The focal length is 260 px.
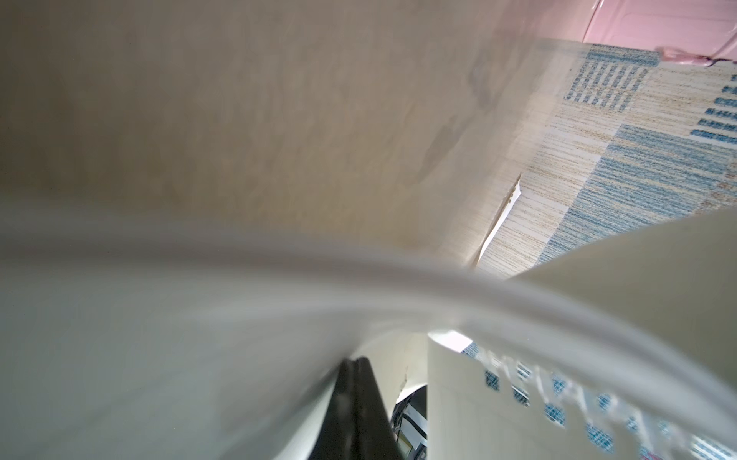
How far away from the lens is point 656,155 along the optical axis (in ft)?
1.499

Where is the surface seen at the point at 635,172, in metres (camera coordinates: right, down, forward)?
(0.517, -0.088, 0.477)

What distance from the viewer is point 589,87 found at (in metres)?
0.485

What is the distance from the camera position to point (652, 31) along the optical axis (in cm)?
24.4

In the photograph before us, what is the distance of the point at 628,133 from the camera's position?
0.471 metres

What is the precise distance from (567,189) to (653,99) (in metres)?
0.179

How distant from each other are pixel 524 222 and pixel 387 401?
576 mm

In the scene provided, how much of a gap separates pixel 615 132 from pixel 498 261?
1.086ft

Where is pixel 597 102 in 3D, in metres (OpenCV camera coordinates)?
(0.453, -0.213, 0.484)

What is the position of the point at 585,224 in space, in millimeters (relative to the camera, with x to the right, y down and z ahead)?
(480, 3, 538)

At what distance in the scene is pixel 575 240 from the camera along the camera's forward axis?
55.6cm

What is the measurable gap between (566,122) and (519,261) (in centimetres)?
30.2

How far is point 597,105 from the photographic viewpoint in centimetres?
48.5

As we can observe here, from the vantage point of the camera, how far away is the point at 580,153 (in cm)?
51.6

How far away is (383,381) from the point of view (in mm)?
153

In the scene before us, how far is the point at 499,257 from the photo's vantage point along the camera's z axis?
655 mm
